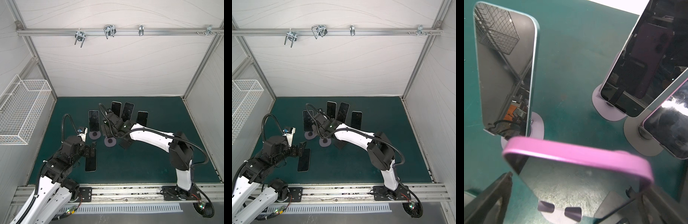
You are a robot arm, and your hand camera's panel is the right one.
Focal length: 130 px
Query: how much do we translate the arm in the plane perpendicular to the gripper's axis to target the purple-edged phone at (577, 153)
Give it in centimetres.
Result: 0.3 centimetres to the right and 4.8 centimetres up to line up with the purple-edged phone at (577, 153).
Query: the depth at the purple-edged phone at (577, 153) in centimetres?
Result: I'd estimate 5.3 centimetres.
